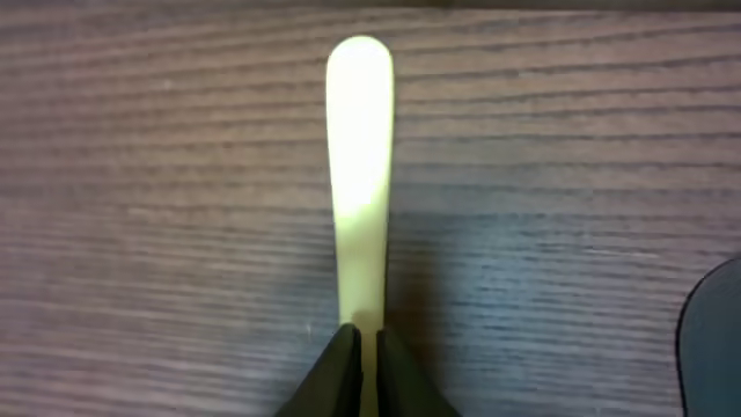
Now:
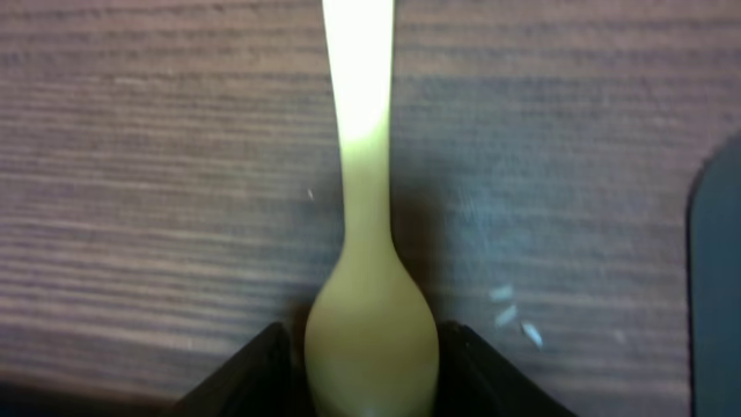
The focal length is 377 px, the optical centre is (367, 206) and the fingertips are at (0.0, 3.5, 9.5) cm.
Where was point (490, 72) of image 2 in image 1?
[478, 208]
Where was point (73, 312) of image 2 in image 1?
out of view
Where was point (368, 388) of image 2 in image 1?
out of view
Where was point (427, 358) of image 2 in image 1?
out of view
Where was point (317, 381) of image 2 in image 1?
out of view
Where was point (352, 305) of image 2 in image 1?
out of view
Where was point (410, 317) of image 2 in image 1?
out of view
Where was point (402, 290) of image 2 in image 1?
out of view
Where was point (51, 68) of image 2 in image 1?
[71, 199]
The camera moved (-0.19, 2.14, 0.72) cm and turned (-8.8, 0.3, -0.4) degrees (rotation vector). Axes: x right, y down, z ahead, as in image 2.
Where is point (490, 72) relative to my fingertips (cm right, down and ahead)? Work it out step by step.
In image 1: (478, 208)
Lens distortion: small
Corrected for the turn = (478, 208) rotated by (8.8, -0.3, 0.4) degrees = (477, 151)
Parallax in y = 151 - 72 = 79 px
Pixels from centre = 151 - 206 = -55 px
Depth = (focal length * move down - pixels from centre * move ahead) / parallax = (377 * 2.14 - (-55) * 0.72) / 79 = (806.78 - (-39.6)) / 79 = 846.38 / 79 = 10.7 cm
Right of the camera = (x - centre x) * depth / focal length = (490 - 367) * 10.7 / 377 = 3.5 cm
Down from the camera = (y - centre y) * depth / focal length = (72 - 206) * 10.7 / 377 = -3.8 cm
Offset = (right, down, depth) - fingertips = (3.5, -3.8, 10.7) - (0.0, 3.5, 9.5) = (3.5, -7.3, 1.2) cm
Between the fingers? no
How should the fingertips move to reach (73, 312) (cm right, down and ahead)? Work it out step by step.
In image 1: out of view, so can't triangulate
Depth: about 11.1 cm
Right of the camera = (x - centre x) * depth / focal length = (73 - 367) * 11.1 / 377 = -8.7 cm
Down from the camera = (y - centre y) * depth / focal length = (312 - 206) * 11.1 / 377 = 3.1 cm
Offset = (right, down, depth) - fingertips = (-8.7, 3.1, 11.1) - (0.0, 3.5, 9.5) = (-8.7, -0.4, 1.6) cm
Between the fingers? no
